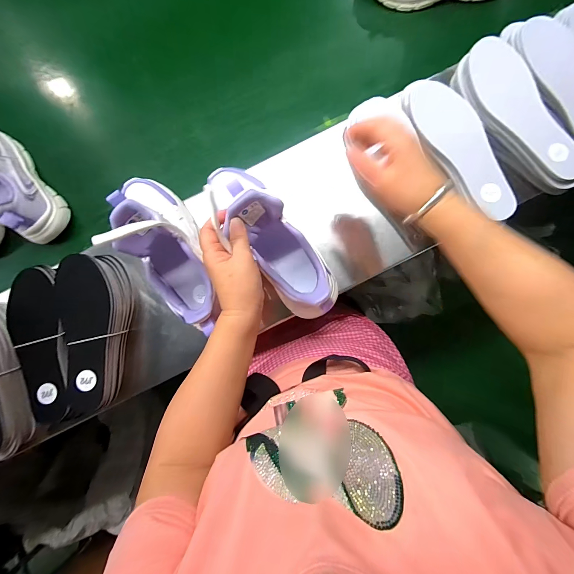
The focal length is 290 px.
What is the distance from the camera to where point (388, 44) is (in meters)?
0.494

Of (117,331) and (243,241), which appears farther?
(117,331)

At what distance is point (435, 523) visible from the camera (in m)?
0.173

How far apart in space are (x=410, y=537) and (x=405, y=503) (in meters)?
0.018

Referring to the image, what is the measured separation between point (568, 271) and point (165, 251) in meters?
0.451

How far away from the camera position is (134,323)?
451mm

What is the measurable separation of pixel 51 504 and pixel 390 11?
5.505 feet

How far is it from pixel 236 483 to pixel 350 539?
0.286ft

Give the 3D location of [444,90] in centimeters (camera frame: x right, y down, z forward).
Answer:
(22.1, -27.6, 40.7)

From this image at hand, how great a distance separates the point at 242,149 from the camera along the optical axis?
494mm

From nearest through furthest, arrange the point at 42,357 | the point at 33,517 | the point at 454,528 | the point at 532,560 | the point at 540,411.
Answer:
the point at 532,560 → the point at 454,528 → the point at 540,411 → the point at 42,357 → the point at 33,517

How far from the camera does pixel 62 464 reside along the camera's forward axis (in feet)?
3.395

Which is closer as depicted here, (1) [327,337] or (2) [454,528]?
(2) [454,528]

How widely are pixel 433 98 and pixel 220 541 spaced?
551 mm

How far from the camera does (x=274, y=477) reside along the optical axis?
0.731ft

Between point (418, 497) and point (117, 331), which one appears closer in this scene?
point (418, 497)

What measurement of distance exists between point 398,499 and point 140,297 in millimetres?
417

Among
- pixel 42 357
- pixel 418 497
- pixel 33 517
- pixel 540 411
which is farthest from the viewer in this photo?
pixel 33 517

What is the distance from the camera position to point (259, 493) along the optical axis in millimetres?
213

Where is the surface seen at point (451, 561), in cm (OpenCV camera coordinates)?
(8.9, 14.8, 15.7)

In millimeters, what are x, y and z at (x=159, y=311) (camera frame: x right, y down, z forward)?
(-193, 37, 441)

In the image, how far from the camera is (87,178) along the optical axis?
20.02 inches

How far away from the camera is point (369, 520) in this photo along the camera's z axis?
7.29 inches
